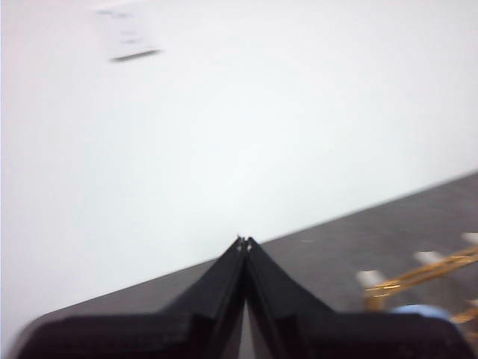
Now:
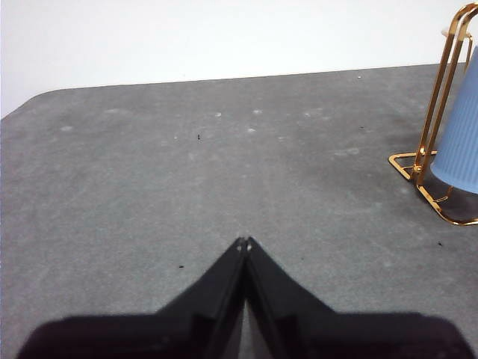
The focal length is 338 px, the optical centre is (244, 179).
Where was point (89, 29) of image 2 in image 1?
[61, 262]
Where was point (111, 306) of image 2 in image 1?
out of view
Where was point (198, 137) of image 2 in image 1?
out of view
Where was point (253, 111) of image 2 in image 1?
hidden
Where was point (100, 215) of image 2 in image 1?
out of view
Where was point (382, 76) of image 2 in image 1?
[322, 240]
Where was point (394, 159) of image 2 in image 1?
out of view
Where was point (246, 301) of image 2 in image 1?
on the gripper
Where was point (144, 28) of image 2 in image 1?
[112, 249]
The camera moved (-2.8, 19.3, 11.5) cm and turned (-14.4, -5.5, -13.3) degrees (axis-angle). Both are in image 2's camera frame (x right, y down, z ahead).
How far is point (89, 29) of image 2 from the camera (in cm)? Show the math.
In image 1: (61, 262)
Lens distortion: small
Corrected for the turn = (61, 262) rotated by (14.4, 5.5, 13.3) degrees = (99, 137)
Shift in y = 137 - 29 = 108 px
Pixels from centre = 137 - 179 = -42 px
Depth = (focal length · move down - pixels from centre · move ahead) / shift = (338 · 19.3 - (-42) · 11.5) / 108 = (6523.4 - (-483)) / 108 = 7006.4 / 108 = 64.9 cm
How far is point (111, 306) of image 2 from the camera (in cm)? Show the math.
In image 1: out of view, so can't triangulate
Estimated depth ≈ 25.8 cm
